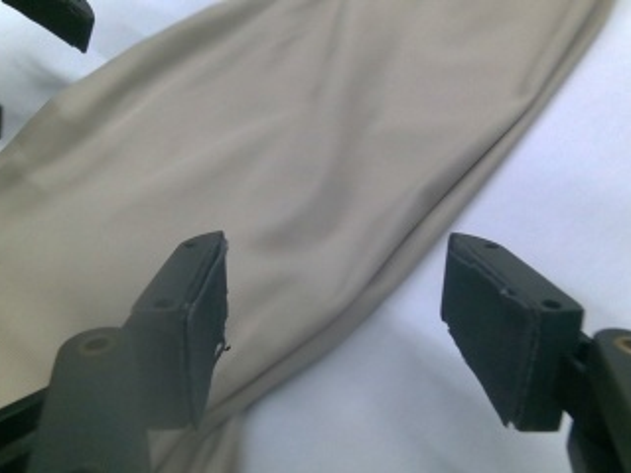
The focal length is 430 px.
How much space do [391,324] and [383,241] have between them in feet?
0.094

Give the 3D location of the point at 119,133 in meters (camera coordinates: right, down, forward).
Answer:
(-0.093, -0.049, 0.198)

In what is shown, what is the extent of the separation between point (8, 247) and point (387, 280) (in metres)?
0.154

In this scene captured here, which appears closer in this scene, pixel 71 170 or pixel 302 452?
pixel 302 452

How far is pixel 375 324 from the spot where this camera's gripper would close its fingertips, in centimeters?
4.2

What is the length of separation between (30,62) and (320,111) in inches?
7.43

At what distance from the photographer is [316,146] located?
0.568 feet

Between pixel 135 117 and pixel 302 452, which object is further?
pixel 135 117

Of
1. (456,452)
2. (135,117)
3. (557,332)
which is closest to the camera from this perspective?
(557,332)

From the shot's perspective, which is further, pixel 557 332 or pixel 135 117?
pixel 135 117

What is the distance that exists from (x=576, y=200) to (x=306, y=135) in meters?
0.101

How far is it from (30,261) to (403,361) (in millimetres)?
147

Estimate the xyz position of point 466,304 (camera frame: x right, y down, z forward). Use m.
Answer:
(0.029, 0.013, 0.085)

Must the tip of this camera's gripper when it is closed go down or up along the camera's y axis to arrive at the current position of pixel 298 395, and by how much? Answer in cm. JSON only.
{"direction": "down", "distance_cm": 4.4}

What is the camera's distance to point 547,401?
0.233 ft

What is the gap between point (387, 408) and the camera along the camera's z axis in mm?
129

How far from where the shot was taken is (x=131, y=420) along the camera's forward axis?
0.051 m

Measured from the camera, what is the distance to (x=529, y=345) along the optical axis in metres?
0.069

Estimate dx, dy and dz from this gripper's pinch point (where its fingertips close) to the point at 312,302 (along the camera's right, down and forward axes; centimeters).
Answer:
(-0.5, 1.5, 2.8)

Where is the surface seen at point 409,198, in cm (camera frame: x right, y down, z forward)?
(3.4, -1.4, 15.8)

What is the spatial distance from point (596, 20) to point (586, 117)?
0.061m

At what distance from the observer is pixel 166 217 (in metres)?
0.167

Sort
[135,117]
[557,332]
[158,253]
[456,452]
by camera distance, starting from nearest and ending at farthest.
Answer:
[557,332], [456,452], [158,253], [135,117]

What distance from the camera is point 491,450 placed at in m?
0.119

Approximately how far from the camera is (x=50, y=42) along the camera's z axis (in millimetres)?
254

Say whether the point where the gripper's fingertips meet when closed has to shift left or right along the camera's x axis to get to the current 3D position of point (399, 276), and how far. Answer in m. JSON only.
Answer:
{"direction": "right", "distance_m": 0.025}

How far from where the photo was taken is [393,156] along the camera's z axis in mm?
170
